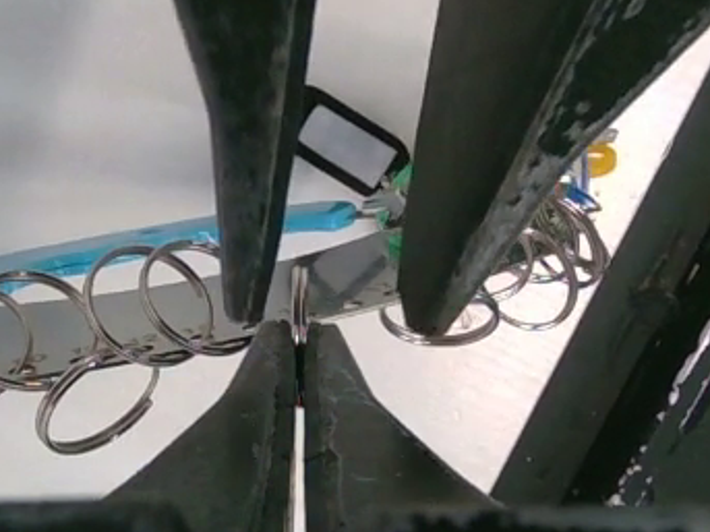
Question: Which one is farther, camera-wise: the spot at (x=485, y=342) or the spot at (x=56, y=379)?
Answer: the spot at (x=485, y=342)

Question: Which is further off, the spot at (x=352, y=328) or the spot at (x=228, y=87)?
Answer: the spot at (x=352, y=328)

Question: From this vantage point, how far off is the spot at (x=446, y=408)?
Answer: about 318 mm

